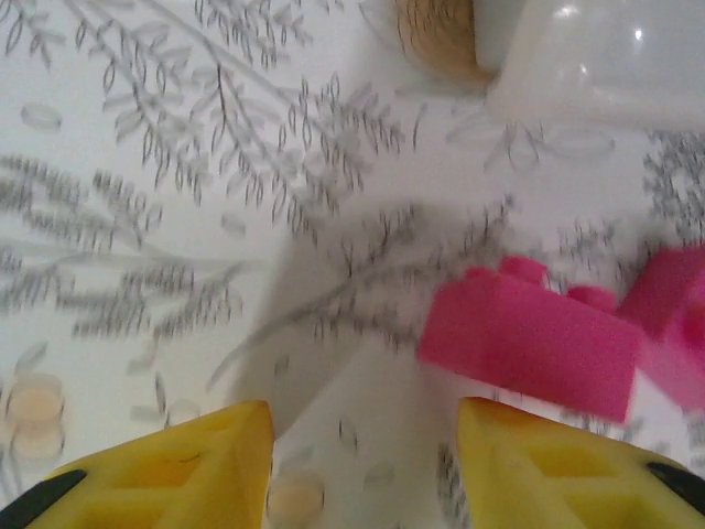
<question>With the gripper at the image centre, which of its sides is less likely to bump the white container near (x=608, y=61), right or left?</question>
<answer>left</answer>
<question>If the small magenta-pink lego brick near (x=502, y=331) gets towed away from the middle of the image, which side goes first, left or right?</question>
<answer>right</answer>
